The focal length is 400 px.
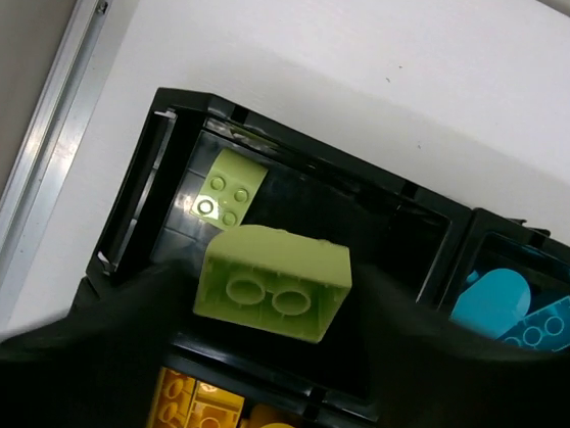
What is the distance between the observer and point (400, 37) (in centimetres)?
27.2

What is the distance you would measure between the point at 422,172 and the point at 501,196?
0.195 feet

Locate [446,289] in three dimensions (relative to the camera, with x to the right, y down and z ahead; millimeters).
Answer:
(81, 38, 198)

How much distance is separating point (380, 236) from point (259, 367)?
123 mm

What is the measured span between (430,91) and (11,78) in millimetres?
275

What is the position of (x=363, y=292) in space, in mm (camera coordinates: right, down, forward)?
(25, 25, 126)

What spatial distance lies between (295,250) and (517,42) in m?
0.248

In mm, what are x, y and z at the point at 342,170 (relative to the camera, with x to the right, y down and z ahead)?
(28, -21, 196)

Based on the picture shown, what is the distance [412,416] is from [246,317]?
6.7cm

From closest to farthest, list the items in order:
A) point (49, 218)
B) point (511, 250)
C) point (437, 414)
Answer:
point (437, 414), point (511, 250), point (49, 218)

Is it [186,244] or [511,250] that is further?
[186,244]

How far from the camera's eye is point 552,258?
0.203 m

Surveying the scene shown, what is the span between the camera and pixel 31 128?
27.6 cm

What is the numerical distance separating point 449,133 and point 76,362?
0.876ft

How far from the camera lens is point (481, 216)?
0.197 m

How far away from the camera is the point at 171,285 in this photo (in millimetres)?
129

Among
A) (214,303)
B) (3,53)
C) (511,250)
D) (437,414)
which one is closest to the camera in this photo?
(437,414)

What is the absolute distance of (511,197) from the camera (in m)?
0.280

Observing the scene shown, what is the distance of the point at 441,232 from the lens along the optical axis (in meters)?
0.201

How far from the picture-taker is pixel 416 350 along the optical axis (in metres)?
0.077

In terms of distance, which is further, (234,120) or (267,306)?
(234,120)

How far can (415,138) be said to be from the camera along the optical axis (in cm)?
27.5
